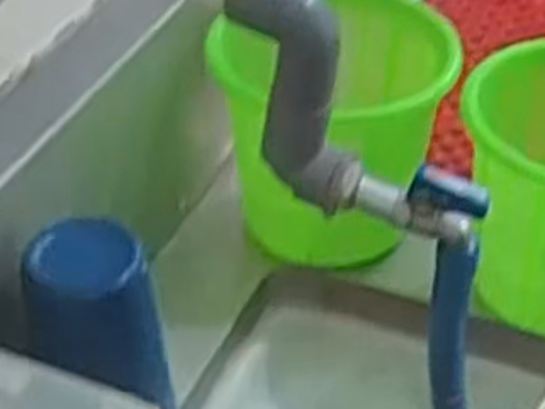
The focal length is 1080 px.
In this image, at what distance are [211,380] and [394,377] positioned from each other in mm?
129

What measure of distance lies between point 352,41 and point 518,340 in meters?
0.248

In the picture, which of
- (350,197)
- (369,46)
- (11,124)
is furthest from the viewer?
(369,46)

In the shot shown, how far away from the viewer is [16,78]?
645 millimetres

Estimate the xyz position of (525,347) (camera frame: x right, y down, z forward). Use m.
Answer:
(0.176, 0.099, 0.734)

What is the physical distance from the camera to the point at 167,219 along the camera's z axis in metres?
0.860

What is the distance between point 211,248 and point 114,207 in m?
0.085

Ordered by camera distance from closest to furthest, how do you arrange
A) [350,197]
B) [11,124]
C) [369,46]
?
[350,197]
[11,124]
[369,46]

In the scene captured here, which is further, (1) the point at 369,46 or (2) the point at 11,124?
(1) the point at 369,46

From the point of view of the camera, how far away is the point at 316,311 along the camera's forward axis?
0.770 m

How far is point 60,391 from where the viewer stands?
48.2 centimetres

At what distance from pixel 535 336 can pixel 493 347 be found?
35 mm

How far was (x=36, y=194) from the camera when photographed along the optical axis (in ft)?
2.555

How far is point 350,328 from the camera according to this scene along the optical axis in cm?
76.7

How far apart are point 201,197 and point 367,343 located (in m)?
0.174

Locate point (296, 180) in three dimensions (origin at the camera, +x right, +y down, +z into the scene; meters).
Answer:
(0.011, -0.011, 0.511)

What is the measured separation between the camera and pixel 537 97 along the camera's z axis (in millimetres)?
709

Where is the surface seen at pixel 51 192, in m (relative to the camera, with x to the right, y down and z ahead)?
(-0.156, -0.008, 0.786)

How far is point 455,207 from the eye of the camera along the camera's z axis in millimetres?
486

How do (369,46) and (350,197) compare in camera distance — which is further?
(369,46)

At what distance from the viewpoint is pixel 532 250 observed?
65.2cm
